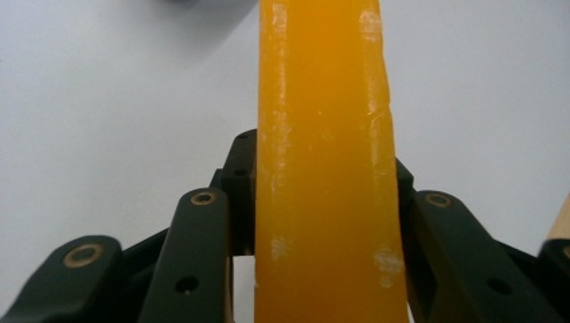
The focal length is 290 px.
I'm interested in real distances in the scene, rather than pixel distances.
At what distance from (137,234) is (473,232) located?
0.545ft

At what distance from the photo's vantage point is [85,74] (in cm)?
18.5

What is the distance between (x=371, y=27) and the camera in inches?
3.20

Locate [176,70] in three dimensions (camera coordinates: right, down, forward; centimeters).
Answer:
(-7.1, -6.0, 19.0)

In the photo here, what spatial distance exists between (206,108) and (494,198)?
0.199 metres

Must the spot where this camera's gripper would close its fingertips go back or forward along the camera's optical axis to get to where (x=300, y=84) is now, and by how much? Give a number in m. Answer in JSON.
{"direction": "back", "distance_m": 0.034}

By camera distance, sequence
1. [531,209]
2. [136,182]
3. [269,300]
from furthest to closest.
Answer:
[531,209], [136,182], [269,300]

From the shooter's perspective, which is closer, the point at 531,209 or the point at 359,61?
the point at 359,61

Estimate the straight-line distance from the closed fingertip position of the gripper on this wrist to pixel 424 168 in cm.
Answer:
11.6

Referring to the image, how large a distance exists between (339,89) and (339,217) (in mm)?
33

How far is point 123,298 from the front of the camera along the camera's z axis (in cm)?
6.1

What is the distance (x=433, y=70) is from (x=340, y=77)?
16.5cm

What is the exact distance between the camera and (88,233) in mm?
165

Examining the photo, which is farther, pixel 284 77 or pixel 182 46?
pixel 182 46

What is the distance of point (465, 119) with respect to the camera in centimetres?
20.3

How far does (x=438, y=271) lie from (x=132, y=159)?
6.77 inches

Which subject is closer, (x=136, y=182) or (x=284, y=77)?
(x=284, y=77)

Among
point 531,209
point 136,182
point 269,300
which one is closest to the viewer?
point 269,300

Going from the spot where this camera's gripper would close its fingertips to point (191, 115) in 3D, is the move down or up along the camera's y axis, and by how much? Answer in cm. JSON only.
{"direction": "up", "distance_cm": 3.2}

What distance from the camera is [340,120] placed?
0.075 m

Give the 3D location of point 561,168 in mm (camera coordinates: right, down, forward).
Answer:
(193, 5, 202)

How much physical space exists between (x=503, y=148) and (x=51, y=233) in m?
0.290

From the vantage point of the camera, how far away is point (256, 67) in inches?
7.68

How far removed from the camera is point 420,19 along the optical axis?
0.216 meters

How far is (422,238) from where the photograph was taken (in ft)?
0.226

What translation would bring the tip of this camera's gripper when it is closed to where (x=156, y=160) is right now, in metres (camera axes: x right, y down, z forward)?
(-0.088, -0.003, 0.066)

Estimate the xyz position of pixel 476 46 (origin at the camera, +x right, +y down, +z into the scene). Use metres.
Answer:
(0.143, -0.086, 0.216)
